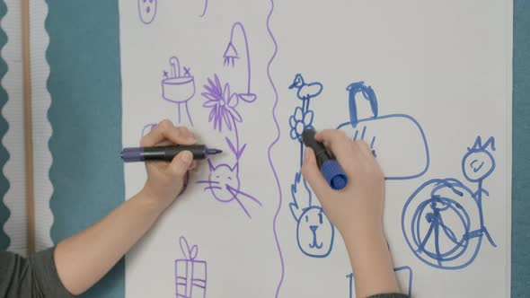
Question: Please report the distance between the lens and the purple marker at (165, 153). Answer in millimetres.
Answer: 911 millimetres

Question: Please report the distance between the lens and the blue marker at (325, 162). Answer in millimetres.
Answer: 805 millimetres

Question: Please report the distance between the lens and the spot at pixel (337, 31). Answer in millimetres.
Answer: 831 millimetres

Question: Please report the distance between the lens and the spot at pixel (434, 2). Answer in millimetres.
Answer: 771 millimetres

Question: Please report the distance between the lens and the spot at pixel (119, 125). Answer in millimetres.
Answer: 1040 millimetres

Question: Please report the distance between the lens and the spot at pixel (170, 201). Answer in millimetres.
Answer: 960 millimetres

